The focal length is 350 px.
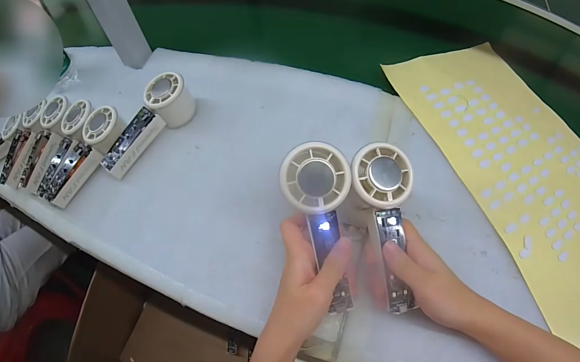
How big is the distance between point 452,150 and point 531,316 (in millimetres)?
219

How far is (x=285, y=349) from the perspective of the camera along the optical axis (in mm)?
270

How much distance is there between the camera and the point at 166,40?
3.527 ft

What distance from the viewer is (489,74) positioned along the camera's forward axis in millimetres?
447

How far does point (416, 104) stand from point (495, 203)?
16.4cm

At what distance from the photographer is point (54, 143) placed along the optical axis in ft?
1.40

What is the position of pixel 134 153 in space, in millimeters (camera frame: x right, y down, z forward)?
(-199, -38, 407)

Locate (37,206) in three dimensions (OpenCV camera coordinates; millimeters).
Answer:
(-385, 29, 415)

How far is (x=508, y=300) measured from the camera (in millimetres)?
297

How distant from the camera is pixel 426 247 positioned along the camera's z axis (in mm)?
281

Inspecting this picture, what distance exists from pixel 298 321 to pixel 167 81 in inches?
12.84

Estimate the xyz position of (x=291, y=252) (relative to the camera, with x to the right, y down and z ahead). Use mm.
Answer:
(1, 60, 284)

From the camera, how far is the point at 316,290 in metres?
0.26

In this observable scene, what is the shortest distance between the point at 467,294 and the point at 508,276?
10.4cm

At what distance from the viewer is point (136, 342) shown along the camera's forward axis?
2.938 ft

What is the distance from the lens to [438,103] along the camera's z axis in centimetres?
41.9
